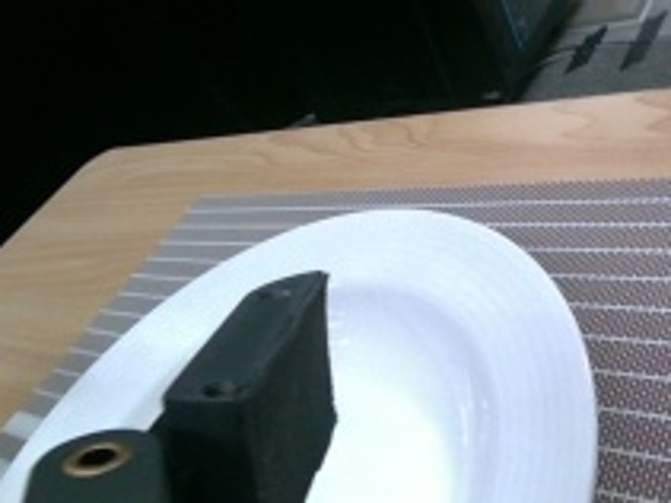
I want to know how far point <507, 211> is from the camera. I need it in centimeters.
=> ~27.9cm
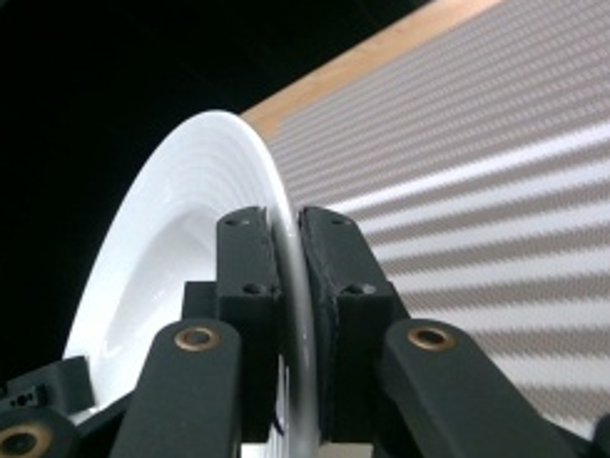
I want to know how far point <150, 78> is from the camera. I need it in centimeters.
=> ~136.0cm
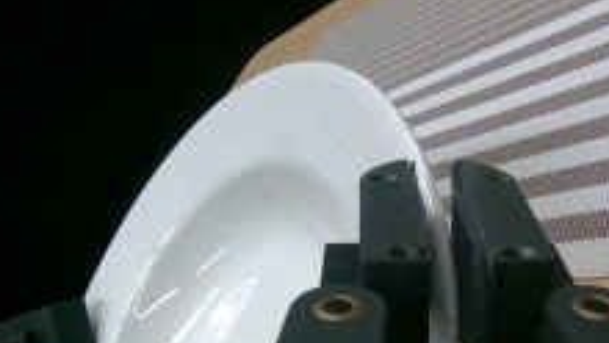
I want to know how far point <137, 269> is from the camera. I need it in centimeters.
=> ~24.2cm
